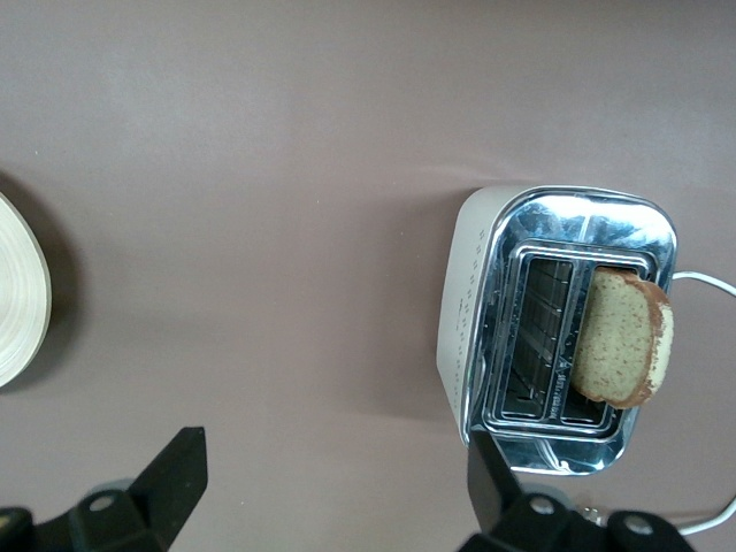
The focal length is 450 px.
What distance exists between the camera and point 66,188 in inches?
20.25

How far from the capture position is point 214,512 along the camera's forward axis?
60.4cm

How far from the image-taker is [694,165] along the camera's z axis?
1.663 ft

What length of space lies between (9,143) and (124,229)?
0.16 metres

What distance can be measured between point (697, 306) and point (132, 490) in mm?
629

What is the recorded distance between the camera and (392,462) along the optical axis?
1.927 feet

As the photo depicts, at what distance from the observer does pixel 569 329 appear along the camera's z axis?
1.186 ft

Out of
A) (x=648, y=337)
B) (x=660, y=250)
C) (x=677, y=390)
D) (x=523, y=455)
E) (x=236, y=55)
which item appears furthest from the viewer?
(x=677, y=390)

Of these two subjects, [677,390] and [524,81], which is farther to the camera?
[677,390]

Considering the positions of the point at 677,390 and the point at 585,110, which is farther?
the point at 677,390

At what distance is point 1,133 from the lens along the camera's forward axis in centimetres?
50.2

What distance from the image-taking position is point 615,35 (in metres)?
0.48

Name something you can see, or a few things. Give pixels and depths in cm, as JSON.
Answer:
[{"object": "toaster", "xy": [552, 329], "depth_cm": 37.5}]

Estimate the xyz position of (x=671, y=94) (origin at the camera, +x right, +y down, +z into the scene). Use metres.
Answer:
(0.335, -0.204, 0.491)

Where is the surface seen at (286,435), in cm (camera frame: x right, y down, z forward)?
(-11.0, 20.5, 58.0)

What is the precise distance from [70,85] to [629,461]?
2.704 ft

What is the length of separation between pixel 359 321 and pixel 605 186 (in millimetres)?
329

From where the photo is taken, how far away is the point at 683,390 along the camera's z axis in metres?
0.56
